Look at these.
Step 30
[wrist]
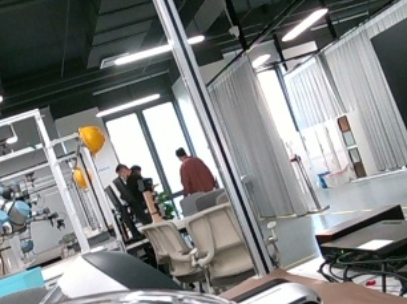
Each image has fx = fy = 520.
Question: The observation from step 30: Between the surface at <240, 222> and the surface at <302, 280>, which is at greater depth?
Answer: the surface at <240, 222>

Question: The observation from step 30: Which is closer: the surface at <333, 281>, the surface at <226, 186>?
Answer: the surface at <333, 281>

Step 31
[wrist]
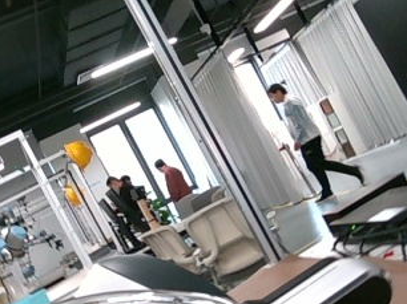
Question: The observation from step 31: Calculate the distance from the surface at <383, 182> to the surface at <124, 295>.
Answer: 130.9 cm

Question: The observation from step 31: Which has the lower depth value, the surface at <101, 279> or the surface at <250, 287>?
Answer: the surface at <101, 279>

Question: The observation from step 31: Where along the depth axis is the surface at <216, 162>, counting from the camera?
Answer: 134.3 cm

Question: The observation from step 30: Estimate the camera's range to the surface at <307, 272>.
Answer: 122.8 cm

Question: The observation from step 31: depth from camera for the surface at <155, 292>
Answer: 13.3 cm

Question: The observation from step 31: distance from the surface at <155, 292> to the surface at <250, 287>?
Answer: 108.4 cm

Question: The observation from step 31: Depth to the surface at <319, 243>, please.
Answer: 130.4 cm

